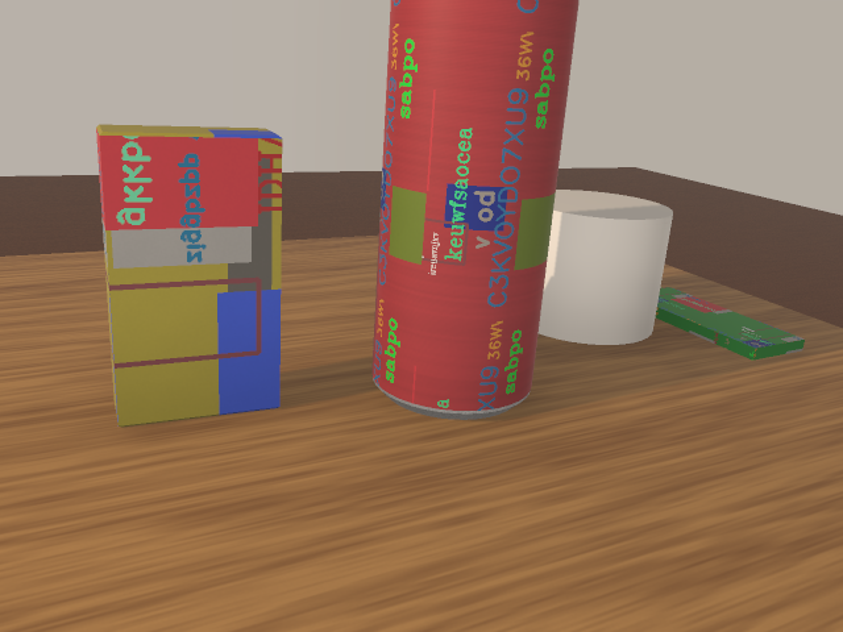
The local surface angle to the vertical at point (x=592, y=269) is 0°.
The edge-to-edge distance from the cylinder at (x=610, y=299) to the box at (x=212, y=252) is 11.9 centimetres.
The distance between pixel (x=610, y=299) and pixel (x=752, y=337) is 6.3 centimetres.
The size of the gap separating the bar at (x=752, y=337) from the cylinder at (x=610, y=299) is 0.5 centimetres.
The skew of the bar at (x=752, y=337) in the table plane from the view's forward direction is 30°.
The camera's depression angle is 19°.
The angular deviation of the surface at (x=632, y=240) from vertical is 0°.
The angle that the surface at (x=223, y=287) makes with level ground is 90°.
